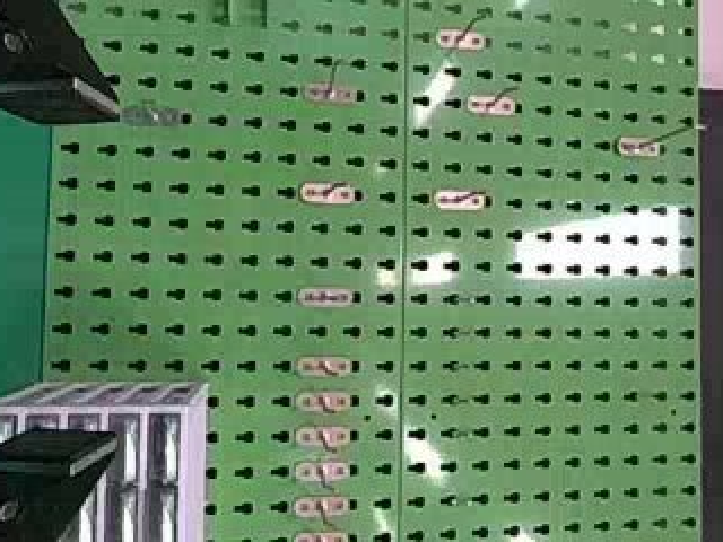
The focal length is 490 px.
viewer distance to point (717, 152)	86.6 cm
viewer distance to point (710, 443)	86.2 cm
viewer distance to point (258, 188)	70.3 cm
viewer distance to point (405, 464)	70.0 cm
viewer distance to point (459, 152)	73.2 cm
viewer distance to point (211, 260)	68.8 cm
